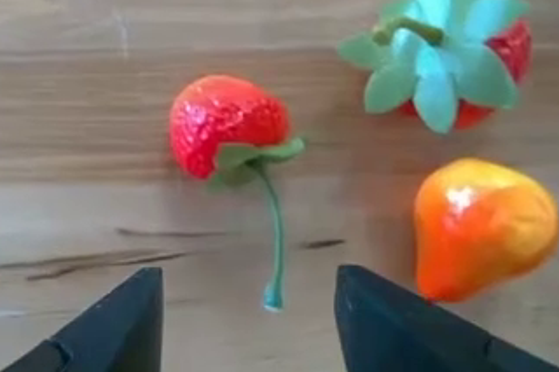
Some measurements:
Sweeping the orange fruit near <484, 229> closer to the small red strawberry near <222, 124>: fingers go on which side of the orange fruit near <484, 229>, left or right, in the camera view?
right
Would a hand coming straight in from the left edge of the frame pass the orange fruit near <484, 229>'s horizontal position before reaching the small red strawberry near <222, 124>'s?
no
